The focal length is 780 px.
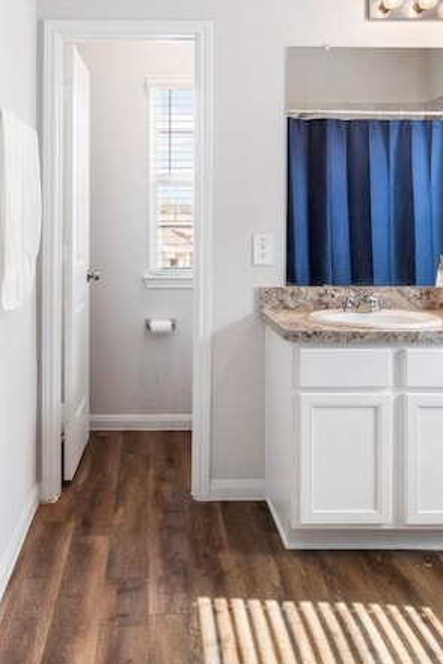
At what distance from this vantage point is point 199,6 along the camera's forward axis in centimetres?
326

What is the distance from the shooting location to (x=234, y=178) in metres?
3.37

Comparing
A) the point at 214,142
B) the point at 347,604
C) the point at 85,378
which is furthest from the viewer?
the point at 85,378

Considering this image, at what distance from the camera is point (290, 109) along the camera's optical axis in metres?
3.39

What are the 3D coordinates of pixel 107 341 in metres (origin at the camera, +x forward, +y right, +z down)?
(4.64, -0.68, 0.05)

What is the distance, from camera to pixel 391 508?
3.02 m

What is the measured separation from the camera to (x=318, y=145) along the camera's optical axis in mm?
3421

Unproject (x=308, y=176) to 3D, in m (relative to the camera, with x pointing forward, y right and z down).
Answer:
(3.43, 0.38, -0.69)

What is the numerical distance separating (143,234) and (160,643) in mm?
2703

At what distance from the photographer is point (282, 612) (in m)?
2.57

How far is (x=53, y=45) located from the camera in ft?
10.6

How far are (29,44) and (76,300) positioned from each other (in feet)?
3.91

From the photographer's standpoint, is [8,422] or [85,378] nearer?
[8,422]

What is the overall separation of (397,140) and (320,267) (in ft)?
2.15

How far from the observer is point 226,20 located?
129 inches

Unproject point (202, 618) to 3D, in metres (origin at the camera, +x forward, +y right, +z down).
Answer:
(2.50, -0.07, 0.87)

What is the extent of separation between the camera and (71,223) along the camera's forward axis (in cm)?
348

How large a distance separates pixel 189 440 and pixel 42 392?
1.31 metres

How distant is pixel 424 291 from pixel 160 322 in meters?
1.66

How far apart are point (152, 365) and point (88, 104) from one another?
159 cm

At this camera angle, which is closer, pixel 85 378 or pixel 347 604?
pixel 347 604

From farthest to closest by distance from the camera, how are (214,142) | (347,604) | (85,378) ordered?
(85,378), (214,142), (347,604)
